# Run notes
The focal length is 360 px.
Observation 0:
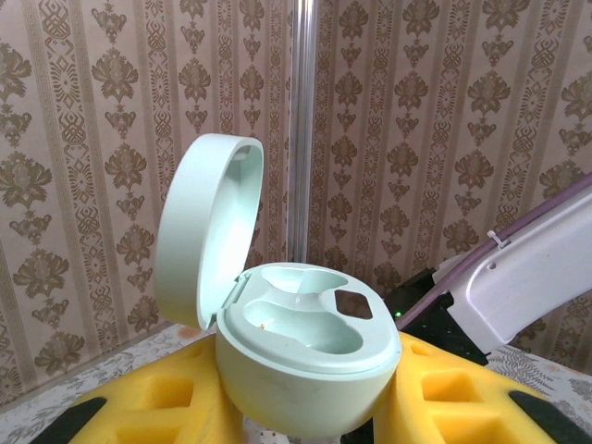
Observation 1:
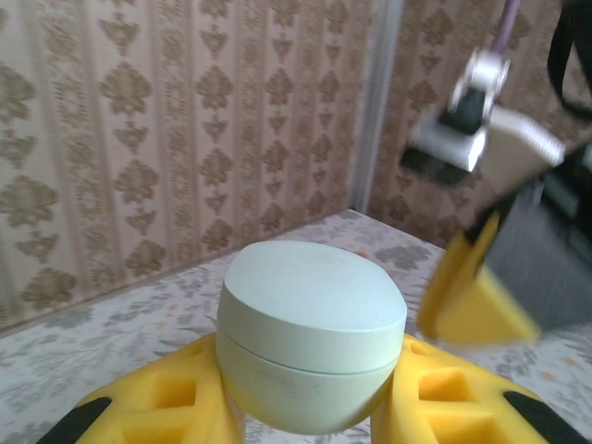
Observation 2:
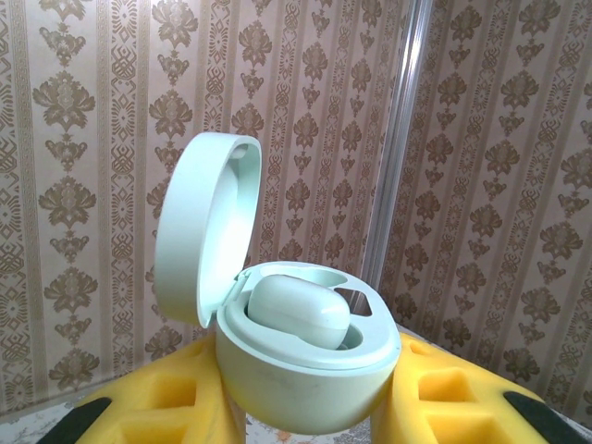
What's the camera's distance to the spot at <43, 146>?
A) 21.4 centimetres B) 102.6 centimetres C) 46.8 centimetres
C
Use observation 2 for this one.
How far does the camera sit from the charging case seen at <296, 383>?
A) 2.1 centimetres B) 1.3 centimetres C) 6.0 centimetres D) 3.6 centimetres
C
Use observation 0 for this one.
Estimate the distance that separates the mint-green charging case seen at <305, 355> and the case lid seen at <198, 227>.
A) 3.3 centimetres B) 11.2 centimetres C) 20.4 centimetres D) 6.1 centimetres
A
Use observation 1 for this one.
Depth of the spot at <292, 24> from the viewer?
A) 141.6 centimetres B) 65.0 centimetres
B
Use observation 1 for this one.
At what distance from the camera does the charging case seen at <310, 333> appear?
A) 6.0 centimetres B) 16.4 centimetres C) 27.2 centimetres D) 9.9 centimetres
A
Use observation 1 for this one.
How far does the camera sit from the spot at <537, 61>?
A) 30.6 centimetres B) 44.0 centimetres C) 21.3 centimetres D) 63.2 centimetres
D
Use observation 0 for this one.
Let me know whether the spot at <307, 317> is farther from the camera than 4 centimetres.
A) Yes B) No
A
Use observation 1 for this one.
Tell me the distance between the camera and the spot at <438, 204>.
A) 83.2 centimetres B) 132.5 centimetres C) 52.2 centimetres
A
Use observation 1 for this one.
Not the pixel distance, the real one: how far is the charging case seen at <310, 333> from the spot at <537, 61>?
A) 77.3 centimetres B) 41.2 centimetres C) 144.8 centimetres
A
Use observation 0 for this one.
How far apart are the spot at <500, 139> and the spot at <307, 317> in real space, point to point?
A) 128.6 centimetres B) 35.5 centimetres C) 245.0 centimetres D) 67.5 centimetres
D
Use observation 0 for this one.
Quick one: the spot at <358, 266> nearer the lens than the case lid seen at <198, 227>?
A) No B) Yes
A
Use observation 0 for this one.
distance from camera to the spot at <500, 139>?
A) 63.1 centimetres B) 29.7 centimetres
A
